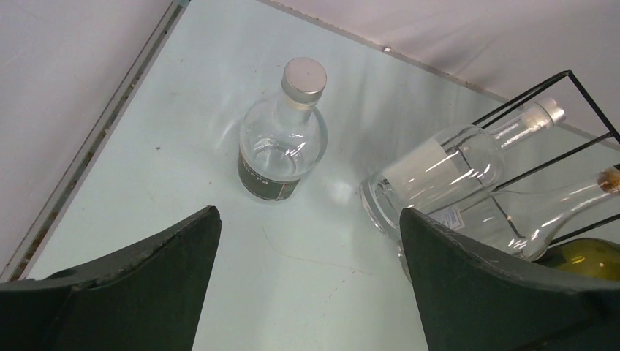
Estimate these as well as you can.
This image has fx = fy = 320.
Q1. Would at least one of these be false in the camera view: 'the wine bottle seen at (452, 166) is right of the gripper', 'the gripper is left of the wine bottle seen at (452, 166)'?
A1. no

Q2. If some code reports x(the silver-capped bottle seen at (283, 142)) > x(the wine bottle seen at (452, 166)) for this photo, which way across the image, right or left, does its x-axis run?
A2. left

